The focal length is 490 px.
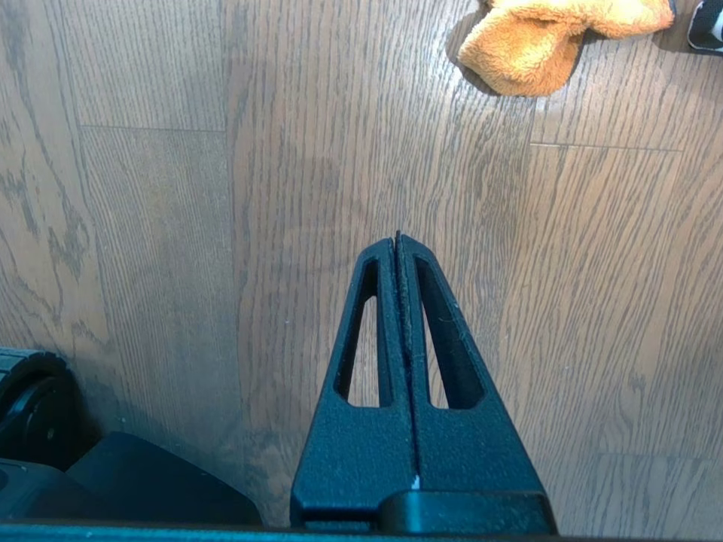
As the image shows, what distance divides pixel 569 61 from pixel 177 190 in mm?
323

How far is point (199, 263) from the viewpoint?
0.441 m

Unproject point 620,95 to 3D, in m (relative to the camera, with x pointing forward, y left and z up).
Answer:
(0.378, -0.201, 0.137)

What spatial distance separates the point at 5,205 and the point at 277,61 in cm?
28.1

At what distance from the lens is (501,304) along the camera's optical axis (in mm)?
442

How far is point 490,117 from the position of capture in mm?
386

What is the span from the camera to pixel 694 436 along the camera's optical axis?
1.635 ft

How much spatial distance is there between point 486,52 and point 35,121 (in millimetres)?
367

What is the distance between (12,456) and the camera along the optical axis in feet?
1.288

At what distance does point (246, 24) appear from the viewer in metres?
0.370

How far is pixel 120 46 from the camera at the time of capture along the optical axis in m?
0.379

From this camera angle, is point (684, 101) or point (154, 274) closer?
point (684, 101)

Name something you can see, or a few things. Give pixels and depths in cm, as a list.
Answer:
- floor [172,226]: 43.0 cm

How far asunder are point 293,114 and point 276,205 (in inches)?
3.04

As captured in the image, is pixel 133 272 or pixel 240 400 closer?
pixel 133 272

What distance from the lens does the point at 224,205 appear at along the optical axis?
1.382 ft

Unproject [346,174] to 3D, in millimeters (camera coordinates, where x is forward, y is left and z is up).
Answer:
(406, 13, 81)

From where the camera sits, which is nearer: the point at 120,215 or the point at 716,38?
the point at 716,38
